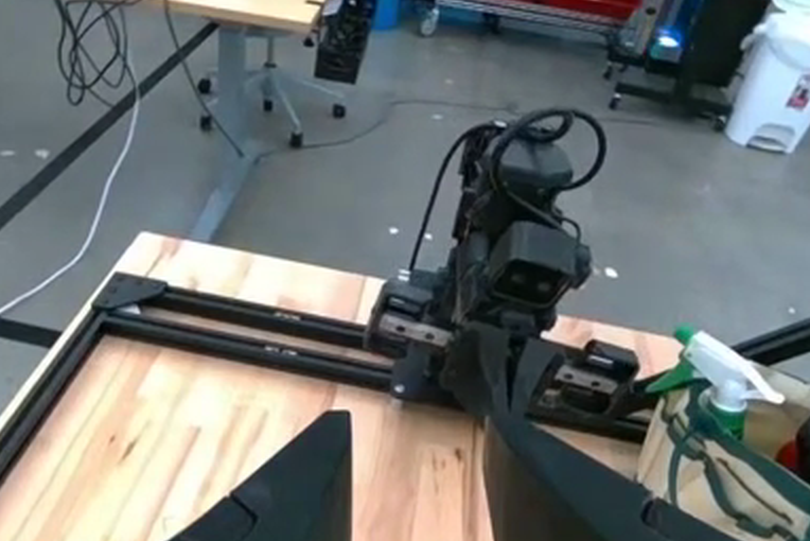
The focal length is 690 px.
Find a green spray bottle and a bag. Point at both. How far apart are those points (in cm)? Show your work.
Green spray bottle: at (709, 361), depth ≈ 54.4 cm
Bag: at (715, 474), depth ≈ 52.9 cm
Gap in the image plane ≈ 8.6 cm
Depth gap = 54.4 - 52.9 = 1.5 cm
Distance = √(gap in the image plane² + depth gap²) = √(8.6² + 1.5²) = 8.7 cm
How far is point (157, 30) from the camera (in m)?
3.495
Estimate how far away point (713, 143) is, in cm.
347.8
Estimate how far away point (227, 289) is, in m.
0.774
